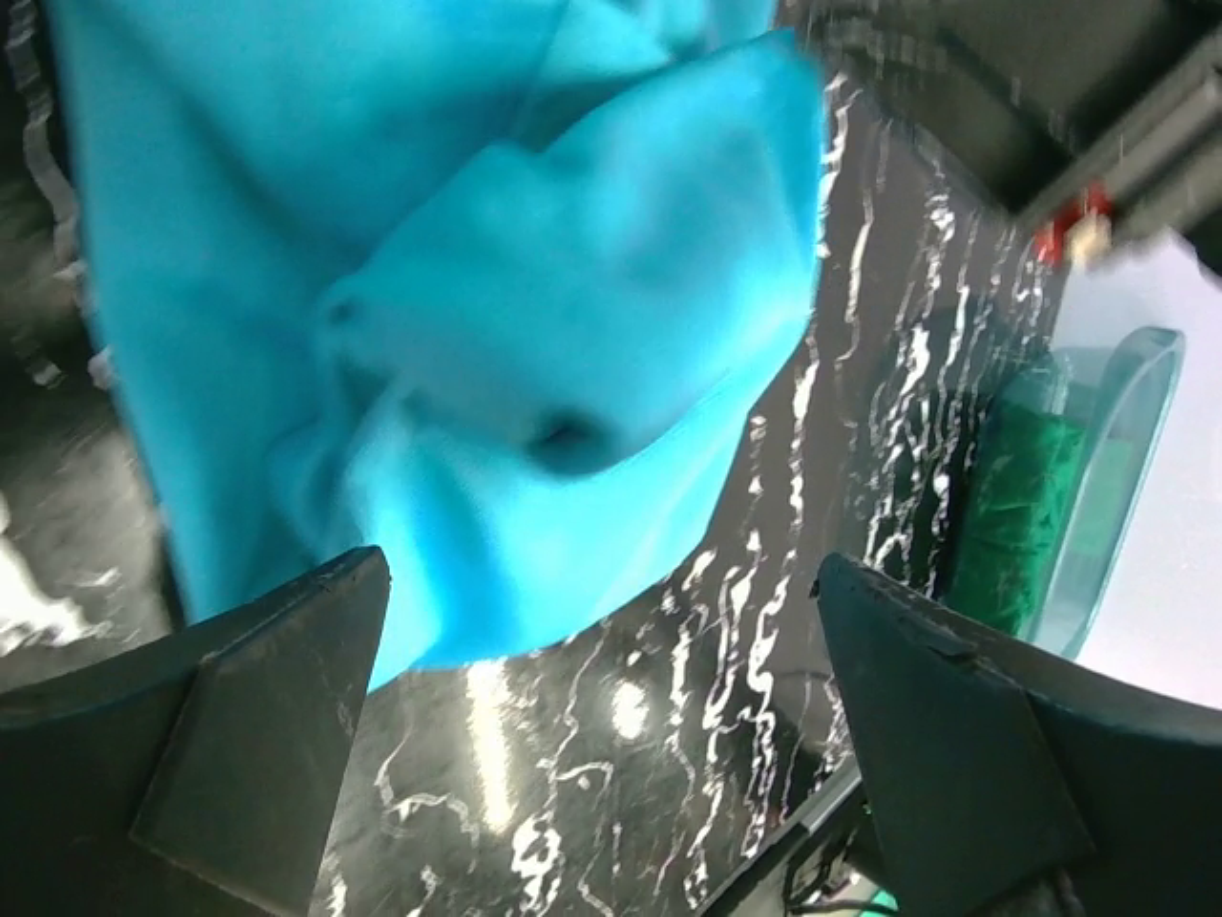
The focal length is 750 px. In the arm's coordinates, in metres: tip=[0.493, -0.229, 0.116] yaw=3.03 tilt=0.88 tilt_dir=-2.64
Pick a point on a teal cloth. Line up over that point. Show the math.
Teal cloth: pixel (451, 276)
Going straight down, the gripper lands at: (502, 507)
Error right in the image ≈ -0.006 m
Error up in the image ≈ 0.052 m
Image right, in the arm's axes = (cos(yaw), sin(yaw)) = (cos(3.03), sin(3.03)) = (-0.994, 0.111)
Image up, in the arm's axes = (-sin(yaw), cos(yaw)) = (-0.111, -0.994)
Move = error right × image right + error up × image up = -0.006 × (-0.994, 0.111) + 0.052 × (-0.111, -0.994) = (0.000, -0.052) m
Target = tip + move = (0.493, -0.229) + (0.000, -0.052) = (0.493, -0.281) m
Distance to move = √(0.000² + (-0.052)²) = 0.052 m
Lined up before moving (within 0.02 m)? 0.052 ≥ 0.02, so no
